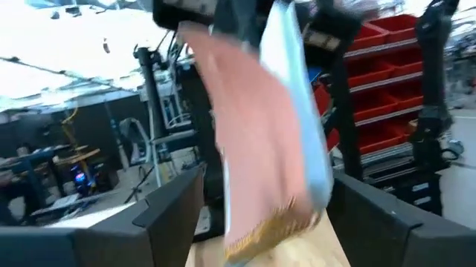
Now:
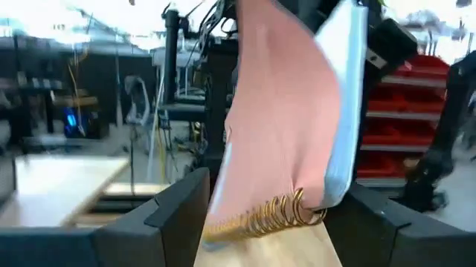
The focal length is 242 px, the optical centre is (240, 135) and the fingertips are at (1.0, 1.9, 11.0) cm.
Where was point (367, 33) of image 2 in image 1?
[301, 27]
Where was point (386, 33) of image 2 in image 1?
[326, 15]
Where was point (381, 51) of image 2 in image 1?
[333, 31]
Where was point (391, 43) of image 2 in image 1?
[336, 23]
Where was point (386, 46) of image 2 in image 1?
[333, 26]
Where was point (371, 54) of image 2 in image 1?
[322, 39]
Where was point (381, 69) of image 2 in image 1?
[336, 51]
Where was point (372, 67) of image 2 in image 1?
[326, 52]
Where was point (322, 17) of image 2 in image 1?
[263, 20]
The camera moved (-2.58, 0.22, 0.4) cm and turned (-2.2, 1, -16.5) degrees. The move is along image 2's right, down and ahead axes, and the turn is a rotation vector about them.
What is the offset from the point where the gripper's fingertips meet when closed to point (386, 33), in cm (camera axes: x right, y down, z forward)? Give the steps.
Match in image 1: (326, 15)
Lens distortion: small
Corrected for the turn = (326, 15) rotated by (2.2, -1, 16.5) degrees = (355, 34)
Disparity in x = 355 - 386 = -31 px
Pixels from centre = 355 - 240 = 115 px
Depth = (focal length × move right - pixels from centre × move ahead) / disparity = (242 × (-2.58) - 115 × 0.4) / (-31) = (-624.36 - 46) / (-31) = -670.36 / (-31) = 21.6 cm
Right of the camera ≈ 13.2 cm
Down from the camera ≈ -9.3 cm
Offset = (right, down, depth) - fingertips = (13.2, -9.3, 21.6) - (1.0, 1.9, 11.0) = (12.2, -11.2, 10.6) cm
Between the fingers? no
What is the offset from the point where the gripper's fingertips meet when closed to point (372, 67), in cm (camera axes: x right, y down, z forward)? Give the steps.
Match in image 1: (326, 52)
Lens distortion: small
Corrected for the turn = (326, 52) rotated by (2.2, -1, 16.5) degrees = (344, 70)
Disparity in x = 344 - 372 = -28 px
Pixels from centre = 344 - 240 = 104 px
Depth = (focal length × move right - pixels from centre × move ahead) / disparity = (242 × (-2.58) - 104 × 0.4) / (-28) = (-624.36 - 41.6) / (-28) = -665.96 / (-28) = 23.8 cm
Right of the camera ≈ 13.2 cm
Down from the camera ≈ -6.8 cm
Offset = (right, down, depth) - fingertips = (13.2, -6.8, 23.8) - (1.0, 1.9, 11.0) = (12.2, -8.7, 12.8) cm
Between the fingers? no
